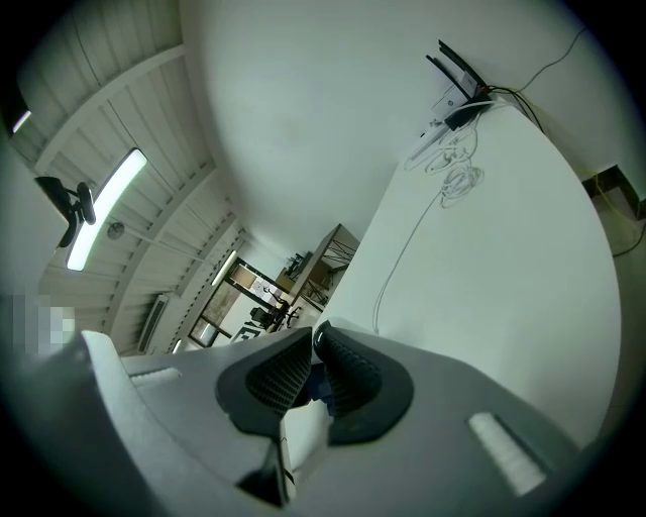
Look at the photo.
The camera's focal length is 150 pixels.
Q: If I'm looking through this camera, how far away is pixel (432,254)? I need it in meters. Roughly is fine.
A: 0.23 meters.
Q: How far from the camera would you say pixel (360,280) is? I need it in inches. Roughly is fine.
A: 17 inches.
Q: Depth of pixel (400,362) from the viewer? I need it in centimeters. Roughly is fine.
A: 6 centimeters.
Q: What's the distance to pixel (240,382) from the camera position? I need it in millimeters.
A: 45 millimeters.
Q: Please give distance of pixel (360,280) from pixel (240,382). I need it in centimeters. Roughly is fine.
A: 41 centimeters.
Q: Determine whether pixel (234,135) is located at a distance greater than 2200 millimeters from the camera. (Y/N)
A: N.
